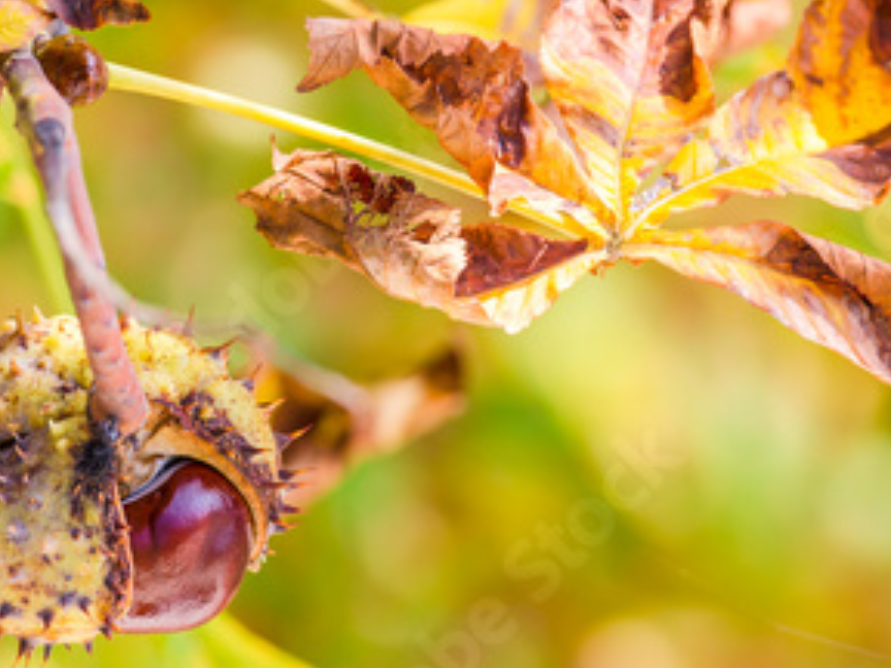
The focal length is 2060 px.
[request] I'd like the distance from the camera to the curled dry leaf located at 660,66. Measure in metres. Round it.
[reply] About 0.31 metres.
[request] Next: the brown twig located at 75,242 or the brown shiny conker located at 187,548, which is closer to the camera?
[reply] The brown twig.
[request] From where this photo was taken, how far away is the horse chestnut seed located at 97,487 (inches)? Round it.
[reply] About 11 inches.
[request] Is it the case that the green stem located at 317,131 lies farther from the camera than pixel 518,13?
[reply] No.
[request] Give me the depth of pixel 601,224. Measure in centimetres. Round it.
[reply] About 32 centimetres.
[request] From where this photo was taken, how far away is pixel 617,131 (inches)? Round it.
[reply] About 12 inches.
